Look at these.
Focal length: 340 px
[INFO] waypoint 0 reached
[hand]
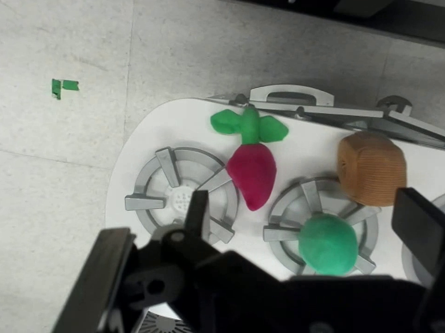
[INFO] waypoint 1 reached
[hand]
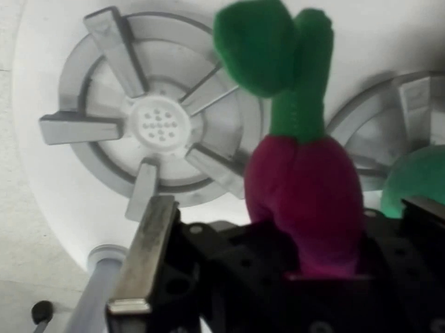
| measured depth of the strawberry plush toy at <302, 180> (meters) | 0.11 |
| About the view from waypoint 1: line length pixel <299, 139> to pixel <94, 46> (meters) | 0.15 |
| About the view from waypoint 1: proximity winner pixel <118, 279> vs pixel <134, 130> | pixel <118, 279> |
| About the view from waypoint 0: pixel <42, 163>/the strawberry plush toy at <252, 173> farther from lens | pixel <42, 163> |
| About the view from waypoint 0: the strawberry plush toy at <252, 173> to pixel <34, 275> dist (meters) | 0.96 |
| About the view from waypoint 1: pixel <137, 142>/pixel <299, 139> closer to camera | pixel <299, 139> |
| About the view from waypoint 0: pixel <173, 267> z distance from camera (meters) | 0.11 |
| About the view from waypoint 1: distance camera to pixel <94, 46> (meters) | 0.20 |
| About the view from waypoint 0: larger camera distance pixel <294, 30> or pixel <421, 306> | pixel <294, 30> |
